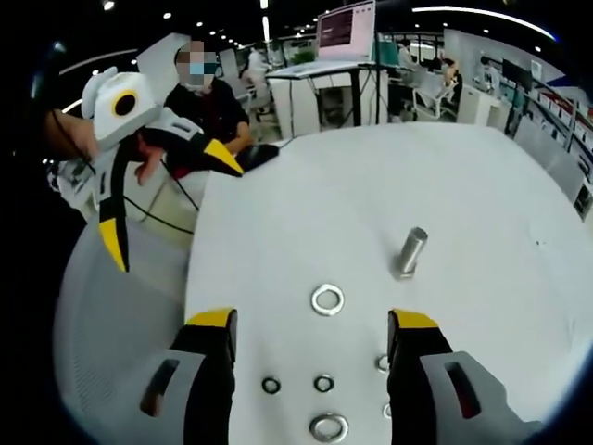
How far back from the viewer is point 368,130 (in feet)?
1.477

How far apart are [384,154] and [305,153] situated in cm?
16.8

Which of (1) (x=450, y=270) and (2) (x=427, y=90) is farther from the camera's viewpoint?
(2) (x=427, y=90)

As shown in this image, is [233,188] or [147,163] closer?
[147,163]

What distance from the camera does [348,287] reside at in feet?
0.658

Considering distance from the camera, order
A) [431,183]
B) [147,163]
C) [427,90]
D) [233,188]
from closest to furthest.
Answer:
[147,163] < [431,183] < [233,188] < [427,90]

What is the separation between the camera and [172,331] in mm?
180

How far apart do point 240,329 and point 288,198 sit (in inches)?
8.02

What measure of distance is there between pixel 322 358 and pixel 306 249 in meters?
0.129

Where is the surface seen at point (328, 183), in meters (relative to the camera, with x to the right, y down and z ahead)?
(0.041, -0.073, 0.320)

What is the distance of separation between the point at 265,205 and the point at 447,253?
27.4 cm

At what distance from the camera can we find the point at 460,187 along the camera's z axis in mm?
274

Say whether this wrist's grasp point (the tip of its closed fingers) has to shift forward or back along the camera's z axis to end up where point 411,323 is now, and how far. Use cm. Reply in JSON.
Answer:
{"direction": "back", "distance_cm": 4.5}

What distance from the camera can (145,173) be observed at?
0.554ft

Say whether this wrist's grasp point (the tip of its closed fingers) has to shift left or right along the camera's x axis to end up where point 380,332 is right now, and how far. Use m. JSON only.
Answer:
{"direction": "right", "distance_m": 0.071}

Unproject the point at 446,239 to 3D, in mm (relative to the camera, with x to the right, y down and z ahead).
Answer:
(192, 17, 215)

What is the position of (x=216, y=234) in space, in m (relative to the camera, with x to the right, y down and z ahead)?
(-0.134, 0.011, 0.281)

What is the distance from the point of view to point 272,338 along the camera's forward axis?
17.5 cm

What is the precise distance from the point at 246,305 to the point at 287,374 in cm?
8.9

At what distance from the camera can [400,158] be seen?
1.138 feet

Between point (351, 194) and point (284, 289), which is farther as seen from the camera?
point (351, 194)

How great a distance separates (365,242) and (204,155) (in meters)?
0.207

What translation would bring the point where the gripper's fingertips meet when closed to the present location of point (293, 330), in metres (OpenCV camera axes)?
(-0.015, 0.042, 0.053)

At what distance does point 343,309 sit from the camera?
186 millimetres

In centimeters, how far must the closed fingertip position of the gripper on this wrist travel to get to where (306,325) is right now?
6.6

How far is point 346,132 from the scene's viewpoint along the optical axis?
449 millimetres

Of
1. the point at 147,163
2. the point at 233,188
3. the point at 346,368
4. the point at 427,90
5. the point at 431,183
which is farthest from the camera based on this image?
the point at 427,90
